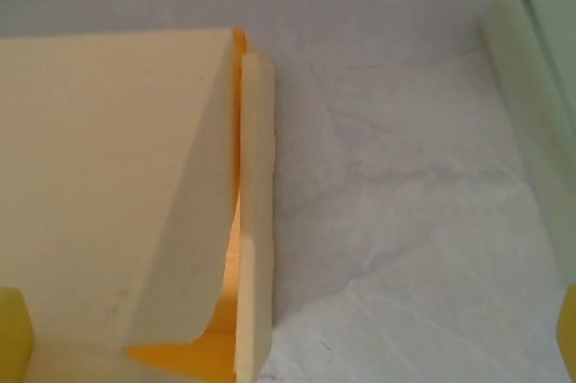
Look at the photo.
<question>Can you tell how far the box at pixel 34,165 is from the camera?</question>
<answer>Somewhere near 13.9 cm.</answer>
<question>Do I correct left or right to get aligned with the box at pixel 34,165?</question>
<answer>The answer is left.</answer>
